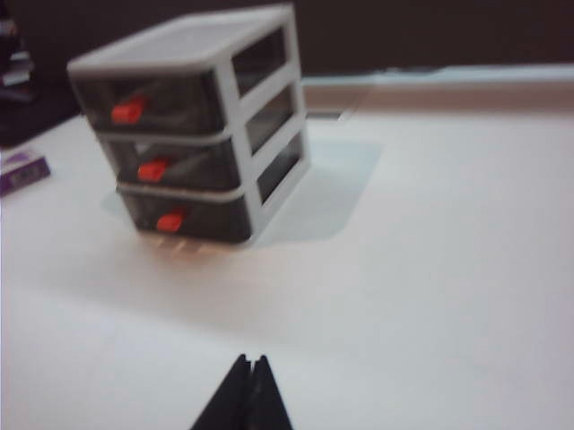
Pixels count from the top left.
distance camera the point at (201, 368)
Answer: That's 0.262 m.
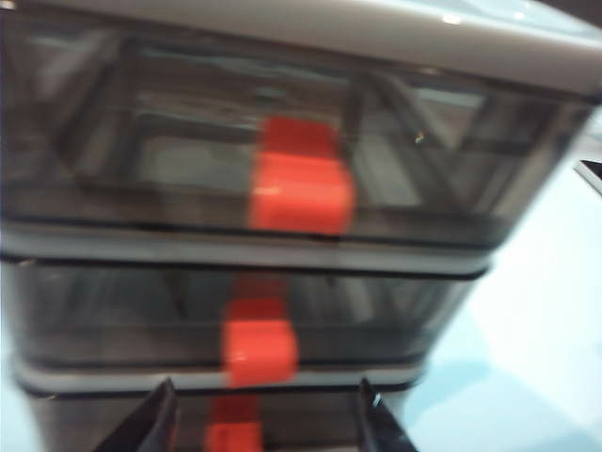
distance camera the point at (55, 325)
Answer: That's 0.108 m.
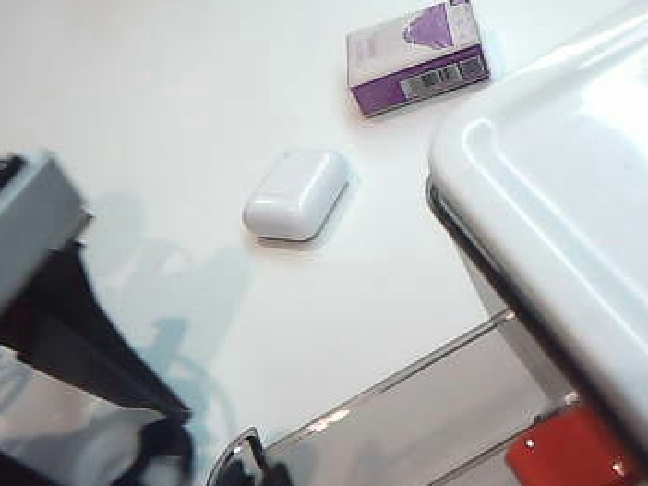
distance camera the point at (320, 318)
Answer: That's 0.381 m.
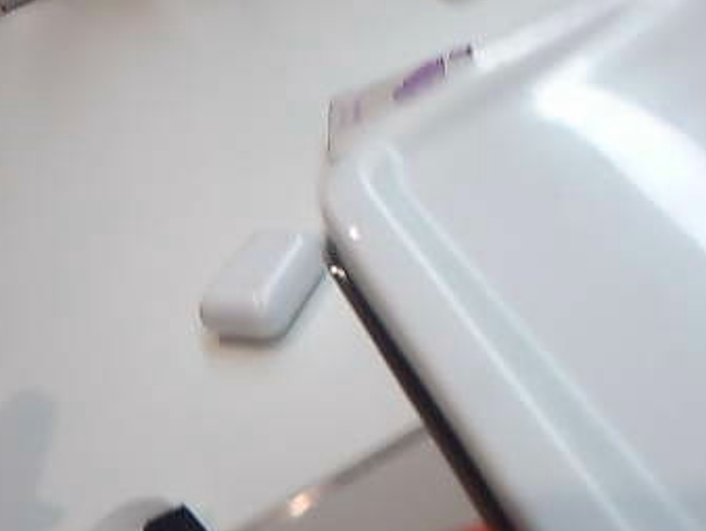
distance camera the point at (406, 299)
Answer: That's 0.126 m.
